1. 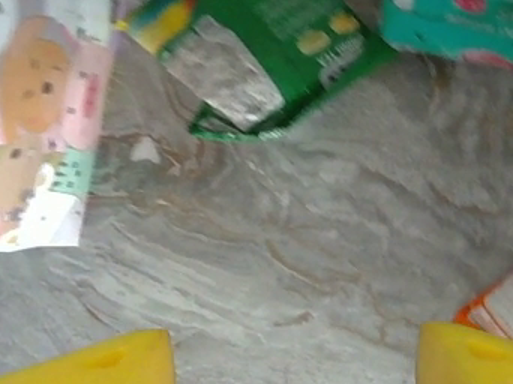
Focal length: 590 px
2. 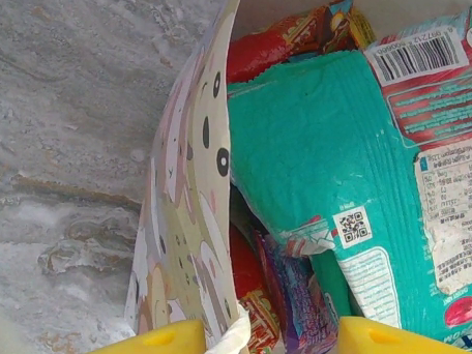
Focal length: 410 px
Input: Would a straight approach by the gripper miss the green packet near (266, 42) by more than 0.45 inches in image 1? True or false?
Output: true
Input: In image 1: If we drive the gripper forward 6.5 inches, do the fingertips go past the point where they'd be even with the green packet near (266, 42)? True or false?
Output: false
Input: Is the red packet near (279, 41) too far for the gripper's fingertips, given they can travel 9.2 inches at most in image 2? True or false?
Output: false
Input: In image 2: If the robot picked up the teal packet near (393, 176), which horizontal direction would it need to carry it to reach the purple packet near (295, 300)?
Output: left
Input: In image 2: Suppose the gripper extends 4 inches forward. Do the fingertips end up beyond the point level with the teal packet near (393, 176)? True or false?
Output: true
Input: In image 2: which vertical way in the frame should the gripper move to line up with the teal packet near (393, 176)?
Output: up
